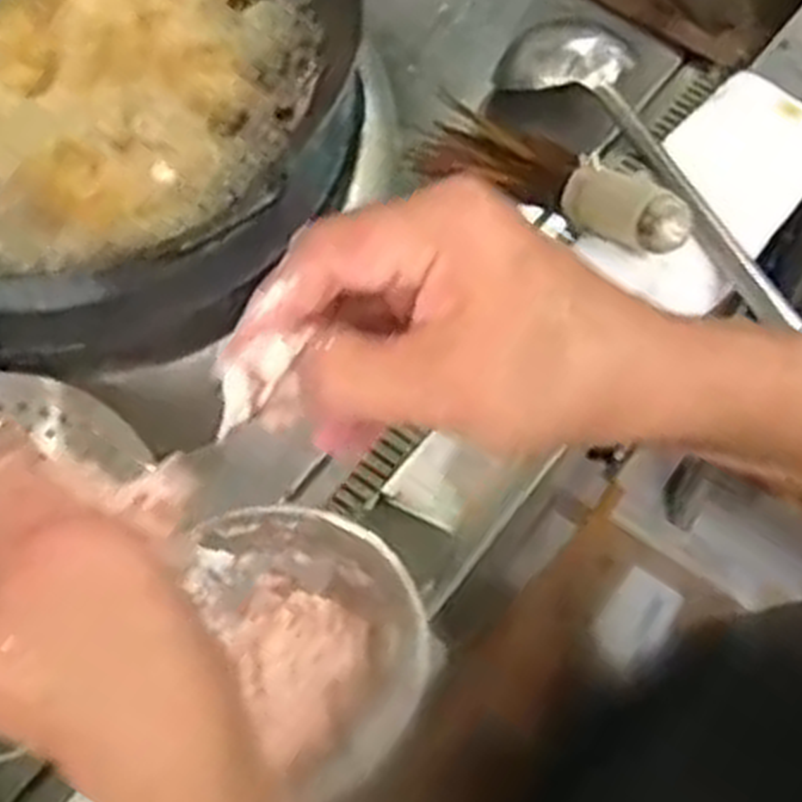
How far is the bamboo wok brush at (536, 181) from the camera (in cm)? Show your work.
Edge pixels: (426, 136), (690, 231)
Real size across the view: about 22.3 cm
Apparent size = sqrt((690 - 426)^2 + (231 - 136)^2) = 281 px
Focal length: about 1200 px
Distance from the camera = focal length * real size / apparent size = 1200 * 22.3 / 281 = 95.2 cm
